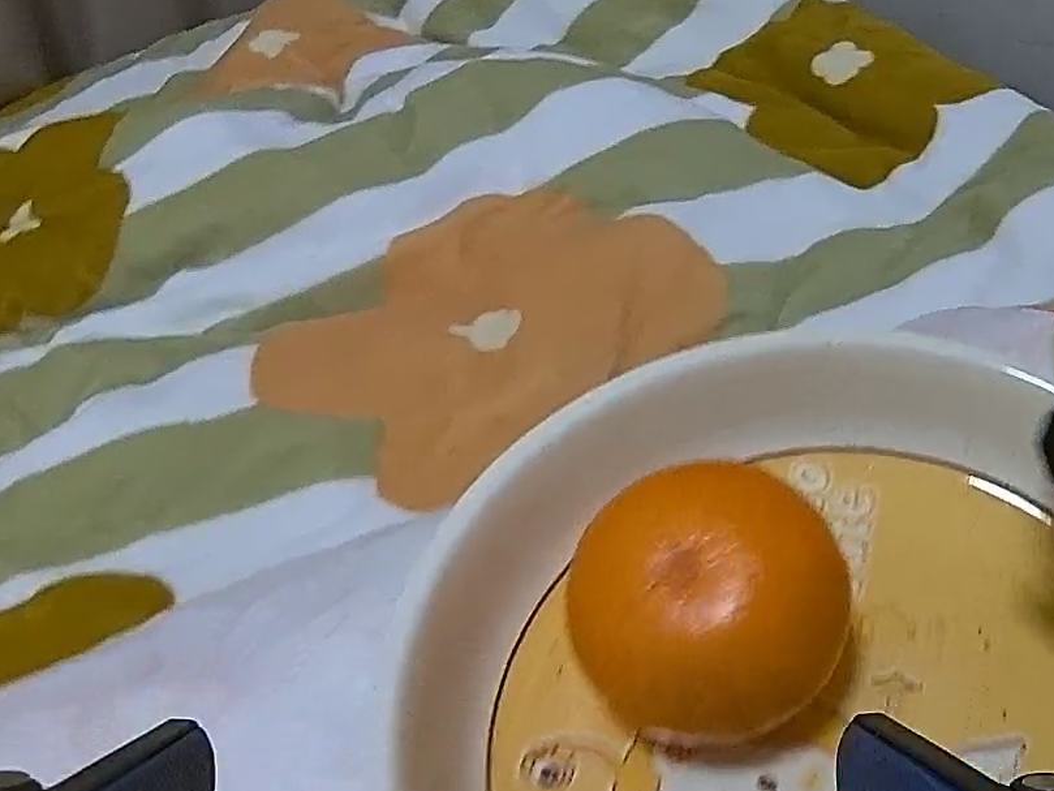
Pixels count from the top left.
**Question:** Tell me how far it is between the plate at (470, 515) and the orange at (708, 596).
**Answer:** 6.2 cm

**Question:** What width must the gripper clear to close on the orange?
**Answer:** 5.8 cm

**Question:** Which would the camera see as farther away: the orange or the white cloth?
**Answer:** The white cloth

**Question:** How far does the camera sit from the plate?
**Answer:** 21.9 cm

